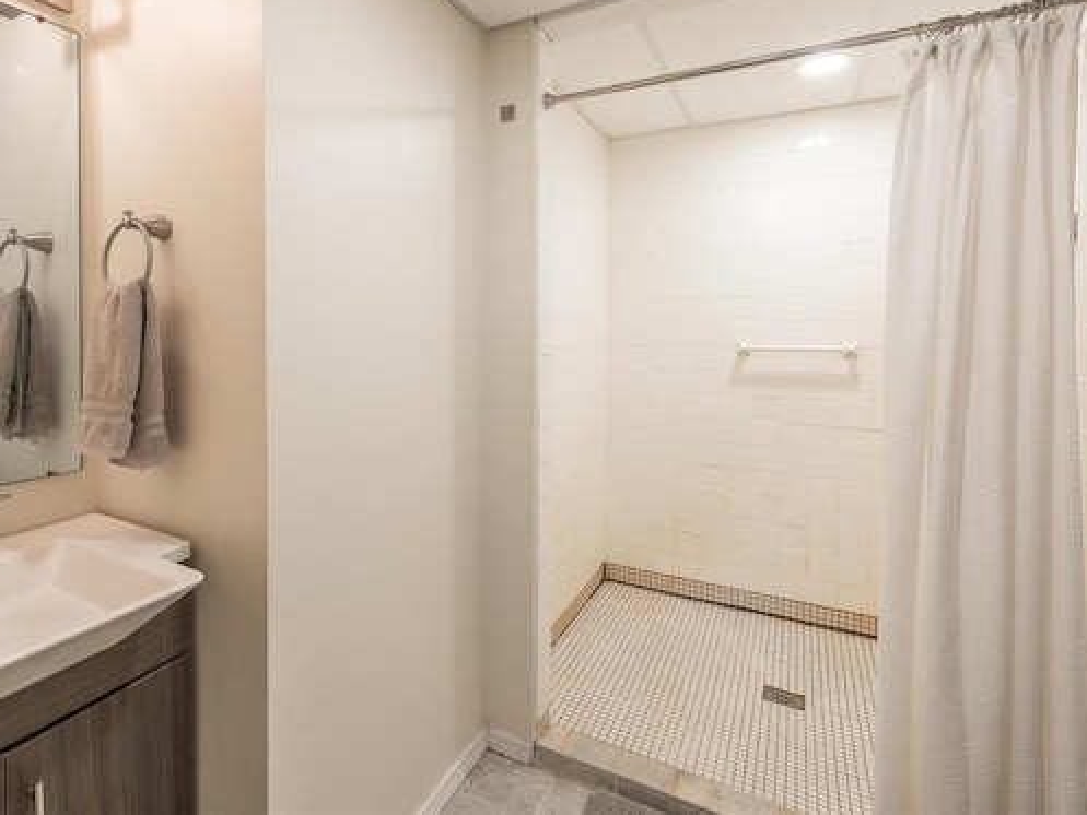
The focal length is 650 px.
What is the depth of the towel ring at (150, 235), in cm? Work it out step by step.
Edge pixels: (105, 239), (170, 239)
True size ≈ 13.9 cm
Size in the image = 170 − 105 = 65 px
Distance from the camera = focal length × true size / size in the image = 650 × 13.9 / 65 = 139.0 cm
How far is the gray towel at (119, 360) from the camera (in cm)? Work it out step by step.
Edge pixels: (127, 281), (126, 467)
True size ≈ 37.7 cm
Size in the image = √((127 − 126)² + (467 − 281)²) = 186 px
Distance from the camera = focal length × true size / size in the image = 650 × 37.7 / 186 = 131.7 cm
